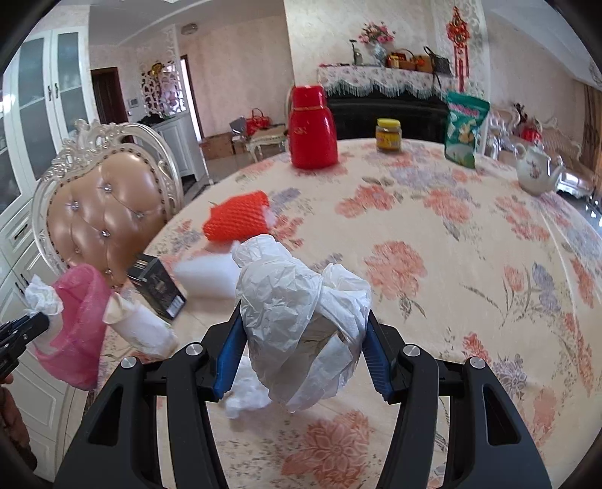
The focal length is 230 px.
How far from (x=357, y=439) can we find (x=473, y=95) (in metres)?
2.795

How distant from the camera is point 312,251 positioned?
0.351 m

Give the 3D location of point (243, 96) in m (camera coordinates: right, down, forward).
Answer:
(-0.993, -2.560, 3.196)

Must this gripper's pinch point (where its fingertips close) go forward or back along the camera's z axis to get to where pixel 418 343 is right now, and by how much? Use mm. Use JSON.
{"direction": "forward", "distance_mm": 86}

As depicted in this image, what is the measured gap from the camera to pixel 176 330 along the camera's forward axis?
25.9 cm

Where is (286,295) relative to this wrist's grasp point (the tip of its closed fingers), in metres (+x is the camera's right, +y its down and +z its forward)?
(-0.008, -0.017, -0.033)

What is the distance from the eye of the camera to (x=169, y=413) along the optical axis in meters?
0.042

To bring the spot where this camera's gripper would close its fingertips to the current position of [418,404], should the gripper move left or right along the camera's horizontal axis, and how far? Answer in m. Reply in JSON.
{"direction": "right", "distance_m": 0.030}

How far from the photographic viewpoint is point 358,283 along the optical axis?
114mm

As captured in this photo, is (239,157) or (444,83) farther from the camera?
(239,157)

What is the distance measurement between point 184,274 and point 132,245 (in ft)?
1.422

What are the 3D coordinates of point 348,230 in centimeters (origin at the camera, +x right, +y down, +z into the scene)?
(7.8, -3.1, 38.5)

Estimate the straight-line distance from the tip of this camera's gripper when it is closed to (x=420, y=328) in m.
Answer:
0.175

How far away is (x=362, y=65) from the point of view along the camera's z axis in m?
1.794

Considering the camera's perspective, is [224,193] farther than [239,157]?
No

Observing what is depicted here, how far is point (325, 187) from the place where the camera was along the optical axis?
0.517 metres

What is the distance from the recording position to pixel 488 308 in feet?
0.736

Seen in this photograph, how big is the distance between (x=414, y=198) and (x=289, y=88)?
12.072 feet

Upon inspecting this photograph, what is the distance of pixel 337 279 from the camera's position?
0.117 metres

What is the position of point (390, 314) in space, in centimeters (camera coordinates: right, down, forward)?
(10.3, 7.7, 25.0)

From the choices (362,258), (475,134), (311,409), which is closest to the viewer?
(311,409)

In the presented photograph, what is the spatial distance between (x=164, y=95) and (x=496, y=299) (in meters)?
3.760

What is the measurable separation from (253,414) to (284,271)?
16.8 cm

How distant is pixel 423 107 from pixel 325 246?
235.0cm

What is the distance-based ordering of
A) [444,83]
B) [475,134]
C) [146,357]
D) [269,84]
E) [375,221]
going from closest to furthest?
1. [146,357]
2. [375,221]
3. [475,134]
4. [444,83]
5. [269,84]

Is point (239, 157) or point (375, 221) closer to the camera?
point (375, 221)

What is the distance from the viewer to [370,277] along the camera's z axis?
29.8 cm
